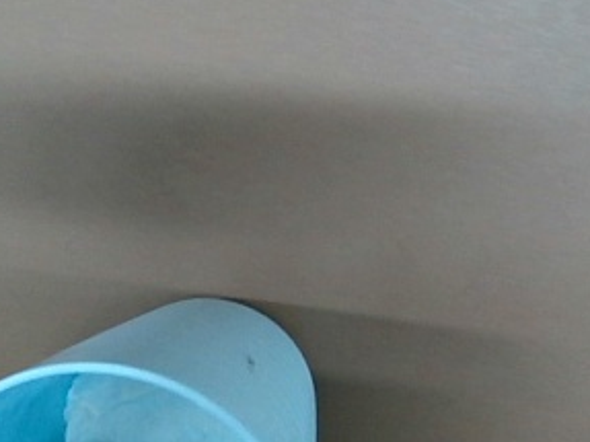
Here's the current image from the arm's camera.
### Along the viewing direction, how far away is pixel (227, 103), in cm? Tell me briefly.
Maybe 20.5 centimeters.

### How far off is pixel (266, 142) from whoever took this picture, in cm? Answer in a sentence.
I'd estimate 20.5 centimeters.

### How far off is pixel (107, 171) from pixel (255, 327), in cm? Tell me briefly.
Somewhere around 5.8 centimeters.

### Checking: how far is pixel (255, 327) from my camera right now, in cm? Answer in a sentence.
The depth is 19.9 centimeters.

